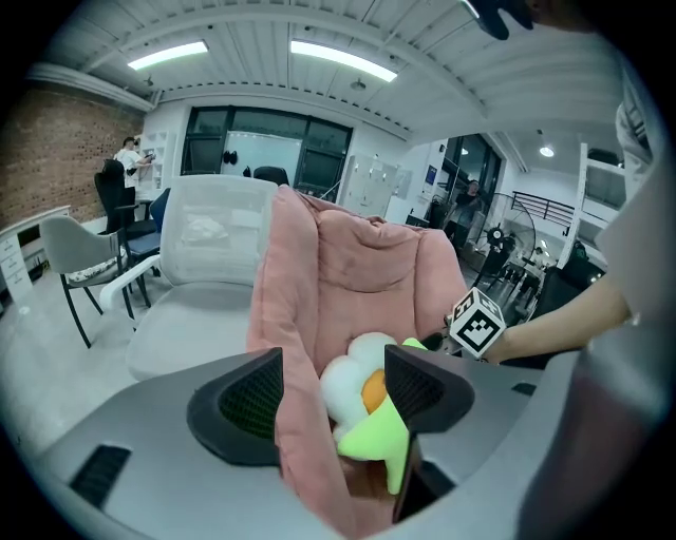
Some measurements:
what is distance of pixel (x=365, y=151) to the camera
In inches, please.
It's roughly 104.7 in from the lens.
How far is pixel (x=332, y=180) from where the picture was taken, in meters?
That's 3.006 m.
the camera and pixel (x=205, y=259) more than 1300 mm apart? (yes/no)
No
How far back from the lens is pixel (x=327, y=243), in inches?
It's roughly 16.1 in from the lens.
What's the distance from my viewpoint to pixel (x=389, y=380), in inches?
It's 3.3 in away.
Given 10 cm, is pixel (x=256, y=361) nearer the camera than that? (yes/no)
Yes
